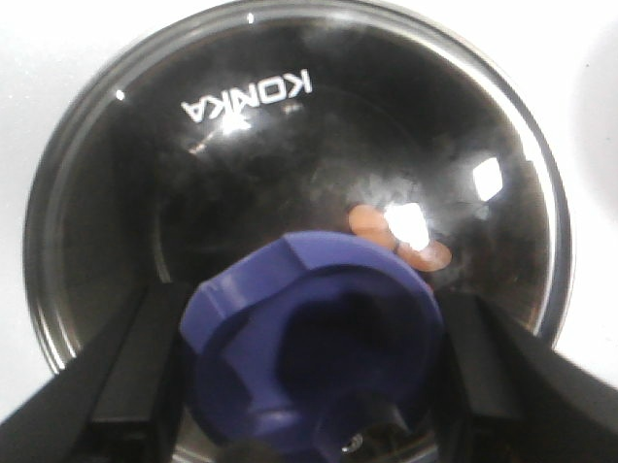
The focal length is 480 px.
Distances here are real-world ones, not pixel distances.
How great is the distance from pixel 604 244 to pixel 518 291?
0.398 feet

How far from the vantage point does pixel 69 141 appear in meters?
0.152

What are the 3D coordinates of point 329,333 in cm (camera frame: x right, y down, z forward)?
(0.5, 2.2, 10.6)

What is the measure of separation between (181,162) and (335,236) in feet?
0.455

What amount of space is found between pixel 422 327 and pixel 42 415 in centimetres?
6.8

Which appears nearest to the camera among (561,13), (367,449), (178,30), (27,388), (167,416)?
(167,416)

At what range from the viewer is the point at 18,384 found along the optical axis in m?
0.258

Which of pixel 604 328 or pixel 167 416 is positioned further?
pixel 604 328

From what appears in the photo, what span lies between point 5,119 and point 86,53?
0.051 metres

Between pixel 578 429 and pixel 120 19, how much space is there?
0.779ft

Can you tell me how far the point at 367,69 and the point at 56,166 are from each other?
10.7 centimetres

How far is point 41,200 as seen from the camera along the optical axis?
0.154 metres

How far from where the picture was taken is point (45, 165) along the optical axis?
153mm

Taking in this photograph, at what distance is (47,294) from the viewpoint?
0.155 meters

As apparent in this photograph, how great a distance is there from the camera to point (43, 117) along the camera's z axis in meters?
0.231

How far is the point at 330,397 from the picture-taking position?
105 millimetres

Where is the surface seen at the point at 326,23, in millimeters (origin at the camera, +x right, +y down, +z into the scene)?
(6, -65, 147)

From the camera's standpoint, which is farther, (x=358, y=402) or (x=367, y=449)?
(x=367, y=449)

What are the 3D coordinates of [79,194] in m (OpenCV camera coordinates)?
(-0.077, -0.012, 0.160)

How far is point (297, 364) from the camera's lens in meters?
0.106

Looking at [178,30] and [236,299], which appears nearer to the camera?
[236,299]

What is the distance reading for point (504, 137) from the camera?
15.6 centimetres

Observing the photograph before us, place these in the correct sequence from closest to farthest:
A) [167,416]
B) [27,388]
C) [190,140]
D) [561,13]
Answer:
[167,416]
[190,140]
[561,13]
[27,388]
